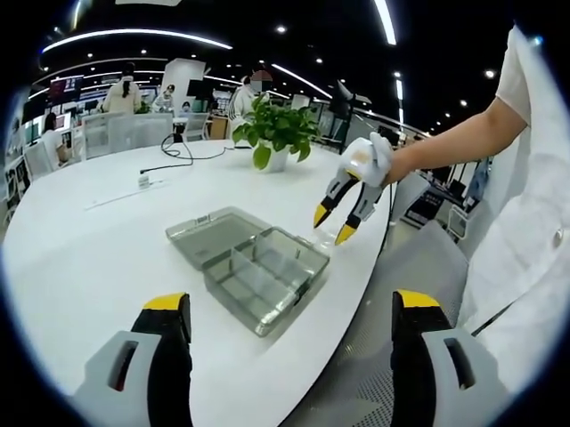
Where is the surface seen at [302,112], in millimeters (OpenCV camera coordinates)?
(52, -399, 669)

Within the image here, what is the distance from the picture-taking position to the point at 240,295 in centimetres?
24.3

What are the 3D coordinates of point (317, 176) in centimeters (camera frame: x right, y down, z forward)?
(13.6, -17.5, 88.8)

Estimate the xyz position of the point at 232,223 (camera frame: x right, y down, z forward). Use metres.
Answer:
(-0.110, 0.021, 0.356)

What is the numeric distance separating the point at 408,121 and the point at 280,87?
411.1cm

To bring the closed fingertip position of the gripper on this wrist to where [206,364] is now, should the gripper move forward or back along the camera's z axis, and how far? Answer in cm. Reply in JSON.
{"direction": "forward", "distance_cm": 2.7}

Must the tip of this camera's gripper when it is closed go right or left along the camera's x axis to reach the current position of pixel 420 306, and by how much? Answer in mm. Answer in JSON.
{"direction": "right", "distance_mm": 71}

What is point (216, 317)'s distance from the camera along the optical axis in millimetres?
203

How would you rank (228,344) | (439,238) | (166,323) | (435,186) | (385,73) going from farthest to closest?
1. (385,73)
2. (435,186)
3. (439,238)
4. (228,344)
5. (166,323)

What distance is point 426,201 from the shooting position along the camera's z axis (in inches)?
93.79

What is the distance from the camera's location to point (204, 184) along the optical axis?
21.04 inches

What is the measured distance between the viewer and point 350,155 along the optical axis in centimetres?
25.8

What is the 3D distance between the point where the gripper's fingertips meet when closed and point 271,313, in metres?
0.14

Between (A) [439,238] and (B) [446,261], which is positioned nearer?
(B) [446,261]

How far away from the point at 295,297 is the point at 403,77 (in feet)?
16.24

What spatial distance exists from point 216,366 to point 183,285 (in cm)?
13.0

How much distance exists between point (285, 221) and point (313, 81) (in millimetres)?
5693

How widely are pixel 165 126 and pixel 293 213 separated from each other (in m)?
1.05

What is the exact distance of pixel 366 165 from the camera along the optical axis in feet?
0.81

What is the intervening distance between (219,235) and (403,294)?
293 millimetres

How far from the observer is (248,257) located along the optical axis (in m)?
0.30

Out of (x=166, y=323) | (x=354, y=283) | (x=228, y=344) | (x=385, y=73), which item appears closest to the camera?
(x=166, y=323)

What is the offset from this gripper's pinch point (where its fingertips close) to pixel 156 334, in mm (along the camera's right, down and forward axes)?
(-61, -6, -63)

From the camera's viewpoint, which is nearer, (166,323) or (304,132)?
(166,323)

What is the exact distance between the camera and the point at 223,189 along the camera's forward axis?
532mm

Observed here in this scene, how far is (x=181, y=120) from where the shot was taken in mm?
2413

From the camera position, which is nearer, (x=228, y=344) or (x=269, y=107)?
(x=228, y=344)
